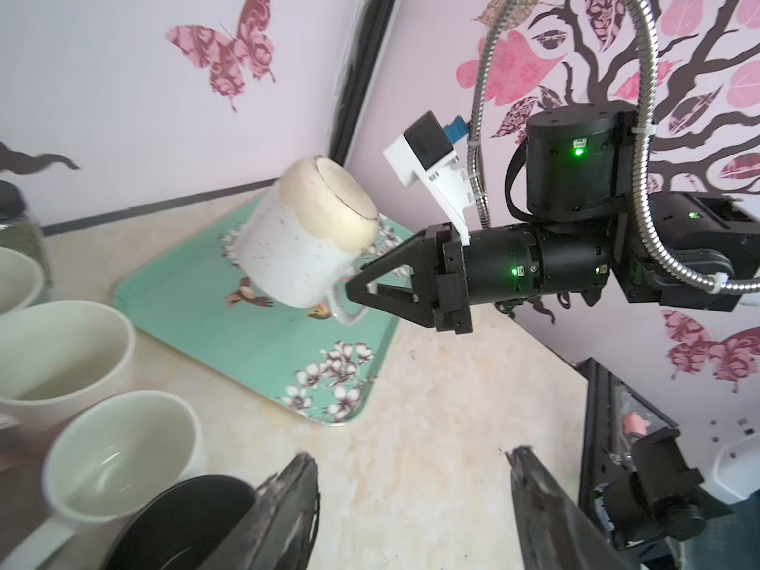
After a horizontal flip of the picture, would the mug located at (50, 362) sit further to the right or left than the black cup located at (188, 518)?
right
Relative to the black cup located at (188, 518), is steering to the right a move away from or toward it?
away from
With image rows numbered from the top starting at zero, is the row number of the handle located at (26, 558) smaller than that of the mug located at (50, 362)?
no
